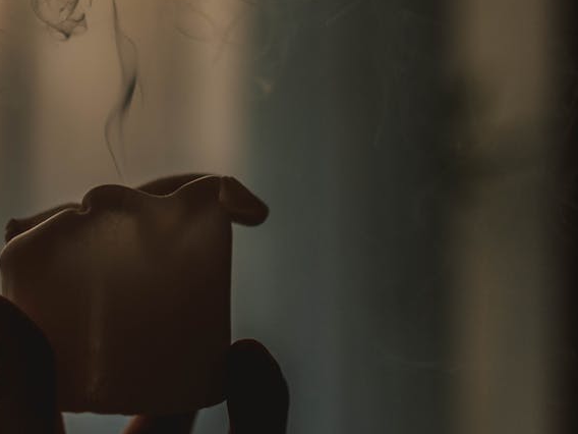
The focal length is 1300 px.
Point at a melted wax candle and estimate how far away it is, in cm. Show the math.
Location: (133, 291)
Endpoints: (75, 409), (192, 175)
Size in pixels = sqrt((192 - 75)^2 + (409 - 175)^2) = 262 px
True size: about 6.2 cm
Depth = focal length * true size / size in pixels = 1300 * 6.2 / 262 = 30.8 cm
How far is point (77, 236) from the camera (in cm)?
31.3
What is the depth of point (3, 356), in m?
0.30
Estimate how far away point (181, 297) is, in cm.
31.2
